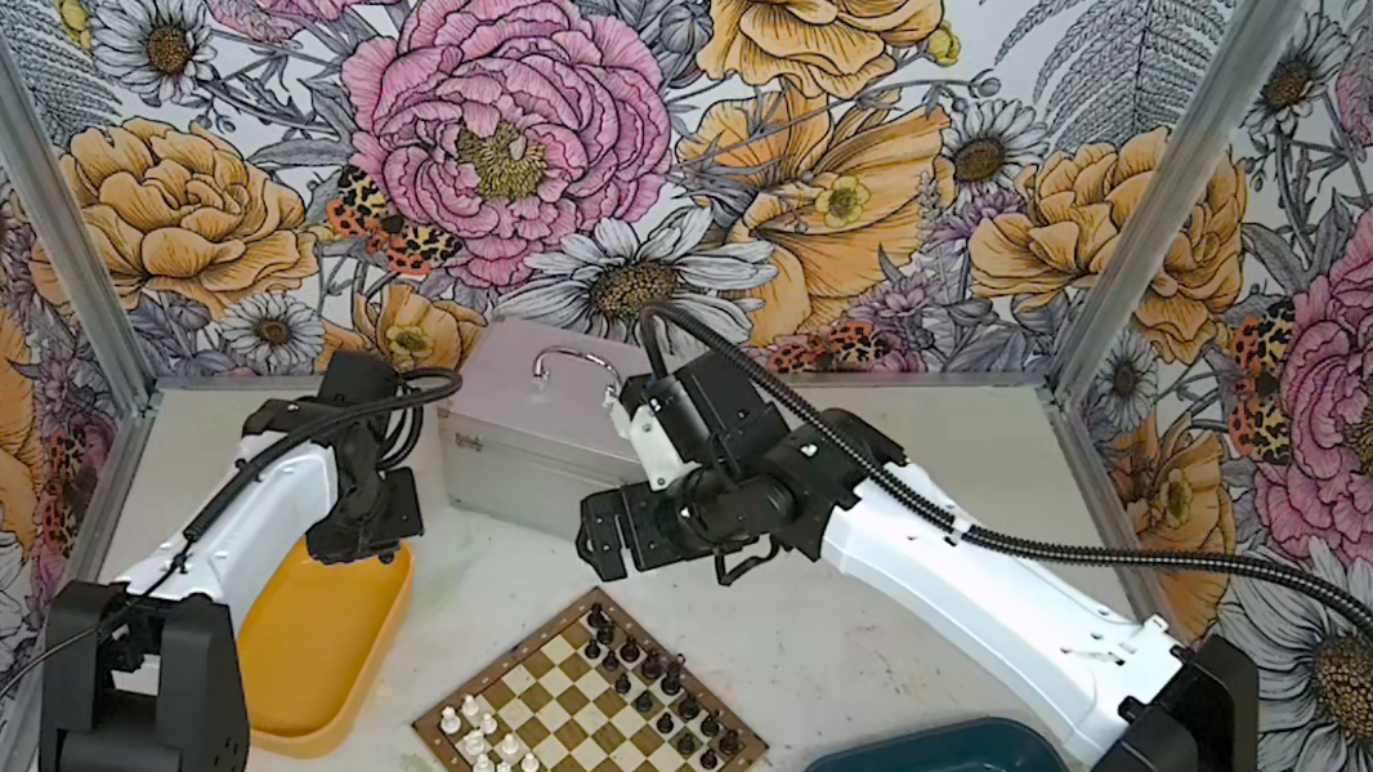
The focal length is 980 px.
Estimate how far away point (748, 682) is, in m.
0.98
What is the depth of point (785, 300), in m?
1.20
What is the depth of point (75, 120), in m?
1.02
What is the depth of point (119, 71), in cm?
97.7
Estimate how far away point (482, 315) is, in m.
1.21
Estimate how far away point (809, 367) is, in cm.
129.4
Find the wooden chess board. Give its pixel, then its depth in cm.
(572, 750), 91.3 cm
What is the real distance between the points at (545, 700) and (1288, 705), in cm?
69.6
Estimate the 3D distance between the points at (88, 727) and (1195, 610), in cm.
106.9
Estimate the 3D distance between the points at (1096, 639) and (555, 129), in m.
0.75
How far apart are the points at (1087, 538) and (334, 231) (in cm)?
92.5
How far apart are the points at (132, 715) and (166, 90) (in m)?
0.72
